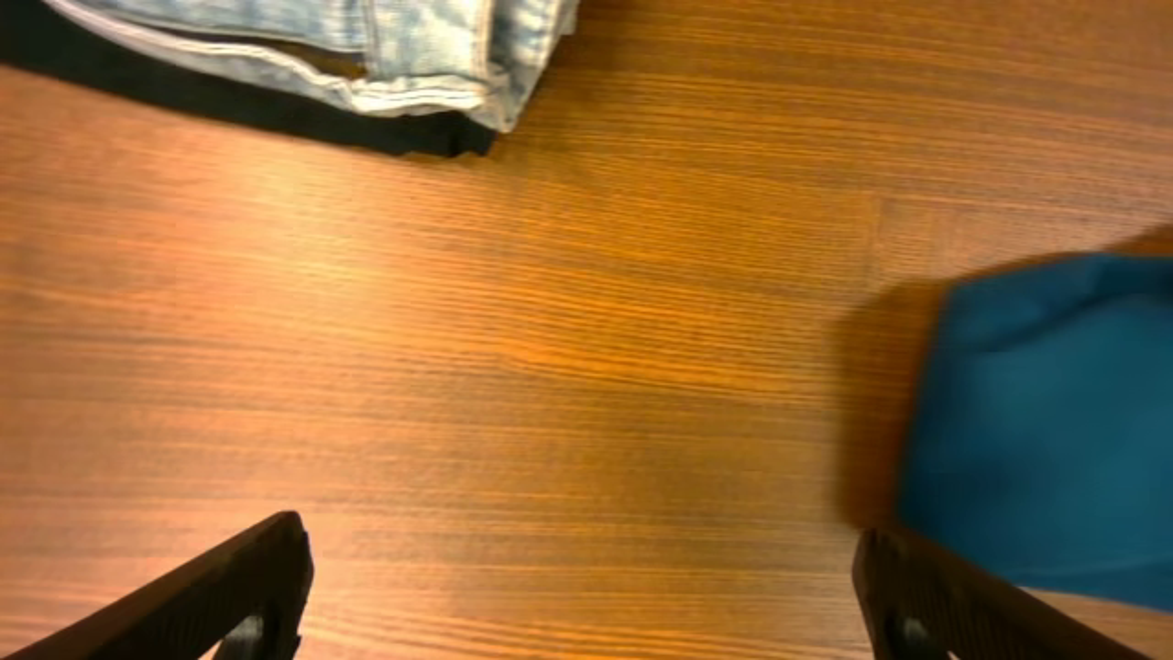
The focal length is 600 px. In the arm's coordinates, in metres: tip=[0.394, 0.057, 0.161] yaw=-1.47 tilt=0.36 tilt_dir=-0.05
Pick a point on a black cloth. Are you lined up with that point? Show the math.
Black cloth: at (50, 46)
Going straight down, the gripper lands at: (562, 369)
Gap right in the picture ≈ -0.199 m
Gap up in the picture ≈ 0.128 m
Picture right, in the arm's axes = (cos(yaw), sin(yaw)) = (cos(-1.47), sin(-1.47)) = (0.101, -0.995)
Picture up, in the arm's axes = (-sin(yaw), cos(yaw)) = (0.995, 0.101)
Move = gap right × picture right + gap up × picture up = -0.199 × (0.101, -0.995) + 0.128 × (0.995, 0.101) = (0.107, 0.211) m
New position = tip + move = (0.394, 0.057) + (0.107, 0.211) = (0.501, 0.268) m
Distance to move = √(0.107² + 0.211²) = 0.237 m
Lined up (within 0.02 m)? 0.237 ≥ 0.02, so no
